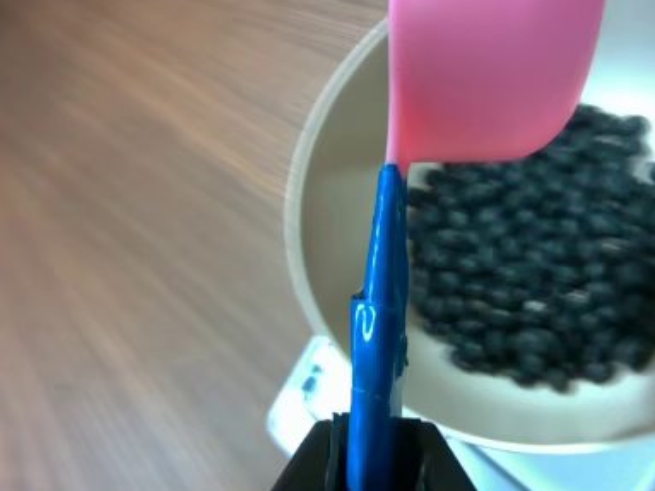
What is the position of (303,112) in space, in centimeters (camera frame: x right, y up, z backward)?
(-1.5, 8.7, -36.3)

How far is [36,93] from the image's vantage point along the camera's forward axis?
0.558 meters

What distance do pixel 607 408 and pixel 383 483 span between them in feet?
0.419

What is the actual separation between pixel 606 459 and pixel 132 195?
1.170 ft

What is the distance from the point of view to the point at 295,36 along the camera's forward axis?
1.287ft

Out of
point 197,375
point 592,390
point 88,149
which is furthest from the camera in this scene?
point 88,149

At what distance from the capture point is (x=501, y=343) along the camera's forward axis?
0.197 meters

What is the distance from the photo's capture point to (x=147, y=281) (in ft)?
1.265

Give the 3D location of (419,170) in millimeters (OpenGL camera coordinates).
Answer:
(41, 33, -243)

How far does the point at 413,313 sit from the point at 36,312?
0.337 m

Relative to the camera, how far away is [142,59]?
0.481 m

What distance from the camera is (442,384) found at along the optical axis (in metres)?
0.188

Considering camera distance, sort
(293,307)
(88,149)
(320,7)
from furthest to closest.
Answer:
(88,149) > (320,7) > (293,307)

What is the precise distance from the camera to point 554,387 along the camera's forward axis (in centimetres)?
18.9

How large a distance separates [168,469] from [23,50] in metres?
0.489

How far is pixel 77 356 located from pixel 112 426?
65 mm

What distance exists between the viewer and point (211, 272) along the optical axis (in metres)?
0.358

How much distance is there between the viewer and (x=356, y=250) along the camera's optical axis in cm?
21.9

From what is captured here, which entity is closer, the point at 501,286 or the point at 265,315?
the point at 501,286

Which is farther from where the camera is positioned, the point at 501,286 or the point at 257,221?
the point at 257,221

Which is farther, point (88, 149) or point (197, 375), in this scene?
point (88, 149)

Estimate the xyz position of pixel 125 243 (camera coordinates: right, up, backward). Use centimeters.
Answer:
(-14.3, 0.1, -41.2)

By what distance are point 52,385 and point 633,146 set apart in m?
0.392
